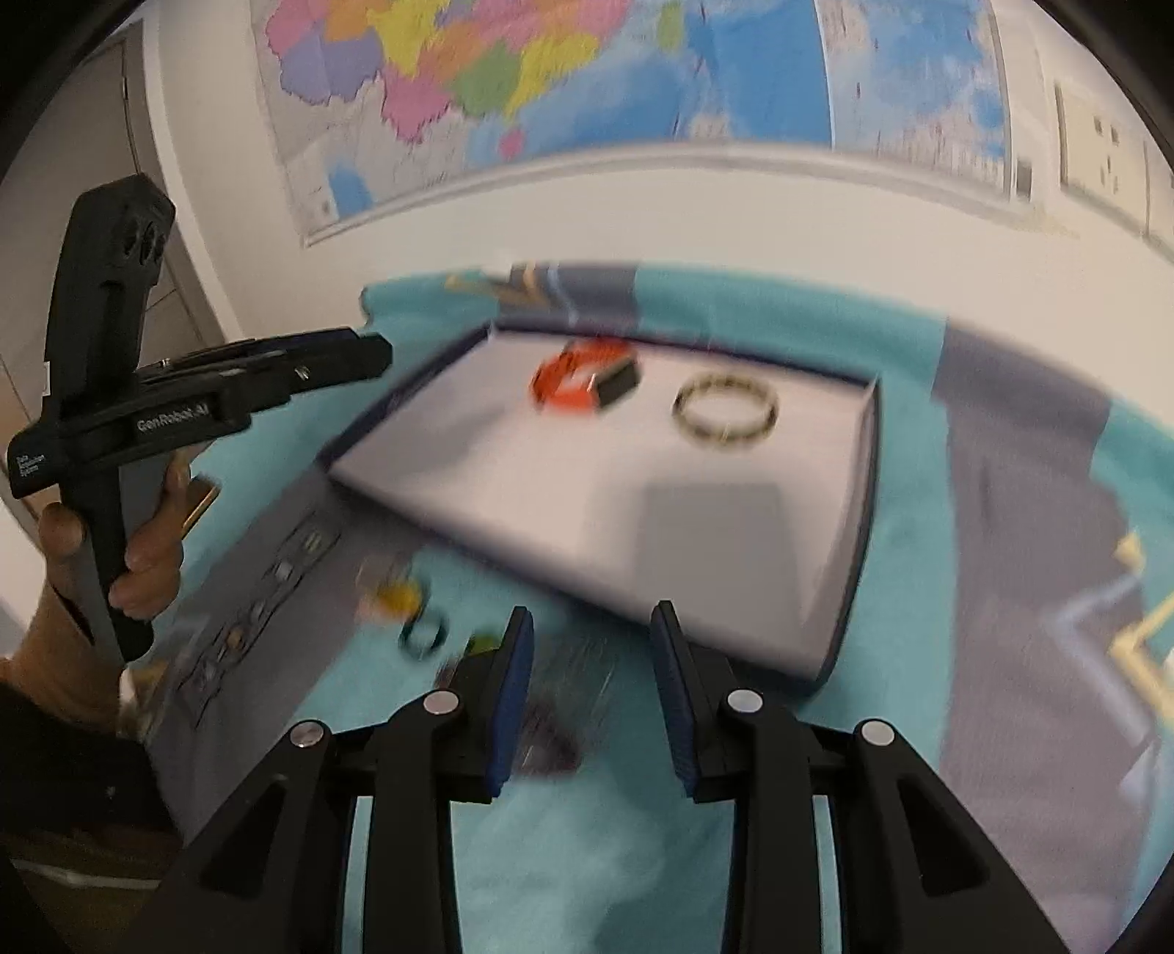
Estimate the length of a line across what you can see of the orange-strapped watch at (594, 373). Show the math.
Real span ≈ 7.0 cm
Endpoints: (530, 387), (638, 365)
Span in the image = sqrt((638 - 530)^2 + (387 - 365)^2) = 110 px
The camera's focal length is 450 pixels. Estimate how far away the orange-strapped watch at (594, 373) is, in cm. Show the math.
Distance from the camera = focal length * real span / span in the image = 450 * 7.0 / 110 = 28.6 cm
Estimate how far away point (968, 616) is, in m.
0.138
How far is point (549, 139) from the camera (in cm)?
29.4
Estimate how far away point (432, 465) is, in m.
0.269
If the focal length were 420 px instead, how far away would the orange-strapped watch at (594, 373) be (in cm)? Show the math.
Distance from the camera = focal length * real span / span in the image = 420 * 7.0 / 110 = 26.7 cm
